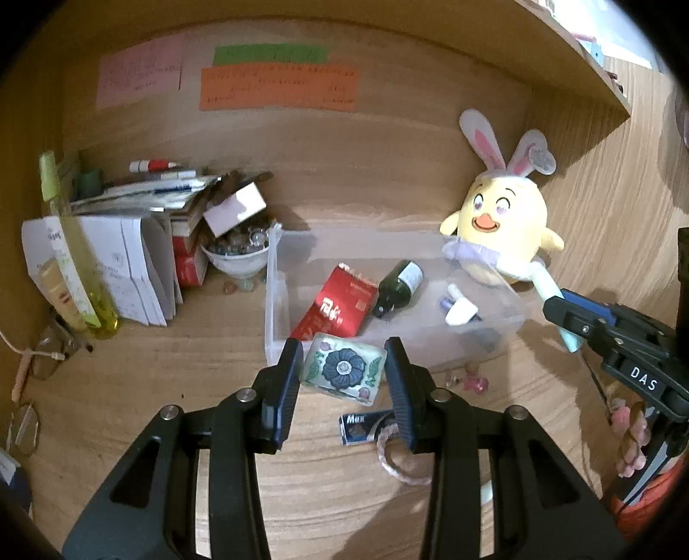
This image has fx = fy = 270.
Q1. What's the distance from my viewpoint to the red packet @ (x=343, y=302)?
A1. The red packet @ (x=343, y=302) sits 28.9 cm from the camera.

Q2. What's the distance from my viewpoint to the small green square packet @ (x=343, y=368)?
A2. The small green square packet @ (x=343, y=368) sits 11.2 cm from the camera.

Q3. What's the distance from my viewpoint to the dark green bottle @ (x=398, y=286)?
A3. The dark green bottle @ (x=398, y=286) sits 29.8 cm from the camera.

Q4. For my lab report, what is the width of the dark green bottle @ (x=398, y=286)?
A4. Side to side, the width of the dark green bottle @ (x=398, y=286) is about 4.0 cm.

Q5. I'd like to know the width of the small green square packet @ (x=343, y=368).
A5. A grasp on the small green square packet @ (x=343, y=368) requires a jaw opening of about 3.5 cm.

